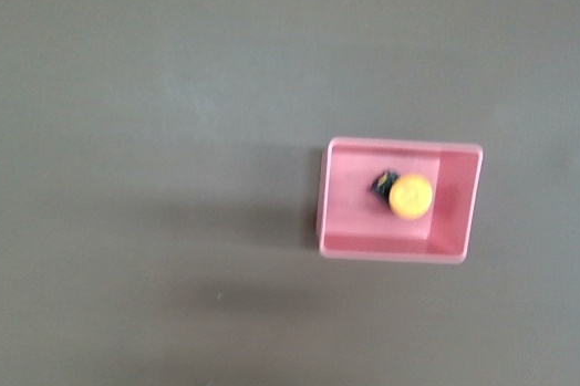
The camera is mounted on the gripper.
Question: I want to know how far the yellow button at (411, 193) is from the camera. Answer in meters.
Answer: 0.389

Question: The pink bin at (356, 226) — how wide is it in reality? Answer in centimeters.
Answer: 15.1

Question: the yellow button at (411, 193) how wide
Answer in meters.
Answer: 0.040

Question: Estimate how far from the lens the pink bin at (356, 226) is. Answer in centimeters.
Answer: 47.7

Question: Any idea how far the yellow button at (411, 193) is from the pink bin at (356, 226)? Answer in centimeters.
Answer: 9.6

